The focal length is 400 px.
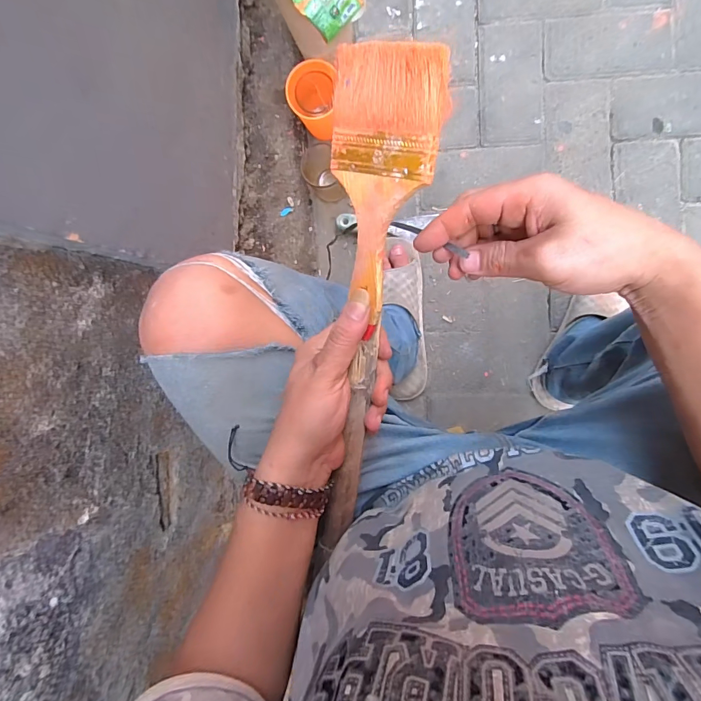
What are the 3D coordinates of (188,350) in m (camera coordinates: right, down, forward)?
(-0.113, -0.002, 0.292)

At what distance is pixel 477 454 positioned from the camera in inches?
12.73

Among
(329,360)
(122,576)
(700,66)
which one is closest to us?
(329,360)

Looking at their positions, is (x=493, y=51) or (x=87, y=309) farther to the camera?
(x=493, y=51)

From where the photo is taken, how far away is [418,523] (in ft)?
0.956

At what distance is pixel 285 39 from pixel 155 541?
2.841ft

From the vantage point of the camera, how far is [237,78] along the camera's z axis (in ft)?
2.201

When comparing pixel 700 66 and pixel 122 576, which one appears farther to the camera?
pixel 700 66

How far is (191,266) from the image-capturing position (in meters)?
0.311

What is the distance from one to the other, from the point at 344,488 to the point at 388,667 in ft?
0.457

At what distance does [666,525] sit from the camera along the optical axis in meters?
0.240

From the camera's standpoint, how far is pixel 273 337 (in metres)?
0.319

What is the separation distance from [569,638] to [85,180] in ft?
1.652

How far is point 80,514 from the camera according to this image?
41.5 cm

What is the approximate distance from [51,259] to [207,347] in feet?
0.657

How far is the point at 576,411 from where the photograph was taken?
1.172 ft

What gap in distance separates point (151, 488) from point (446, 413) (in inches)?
17.71

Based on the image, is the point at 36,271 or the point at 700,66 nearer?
the point at 36,271

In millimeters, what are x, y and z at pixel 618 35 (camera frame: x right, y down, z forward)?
(448, -527, 617)

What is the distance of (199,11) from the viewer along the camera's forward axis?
555 mm

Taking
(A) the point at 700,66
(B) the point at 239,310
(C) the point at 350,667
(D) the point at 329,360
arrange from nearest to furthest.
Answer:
(C) the point at 350,667, (D) the point at 329,360, (B) the point at 239,310, (A) the point at 700,66

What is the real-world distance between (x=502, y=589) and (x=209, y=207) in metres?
0.585

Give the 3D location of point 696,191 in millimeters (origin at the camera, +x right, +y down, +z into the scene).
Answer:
(566, -260, 612)
